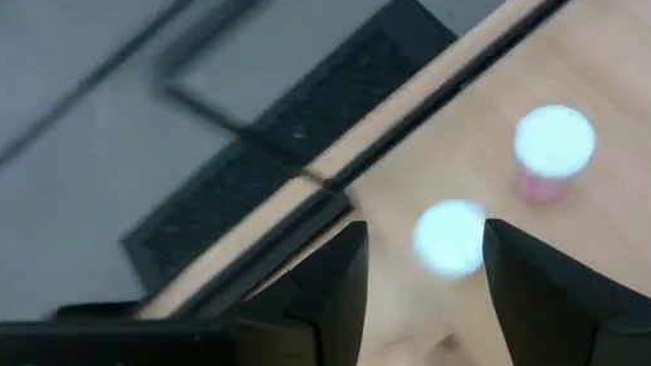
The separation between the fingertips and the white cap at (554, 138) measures 7 centimeters.
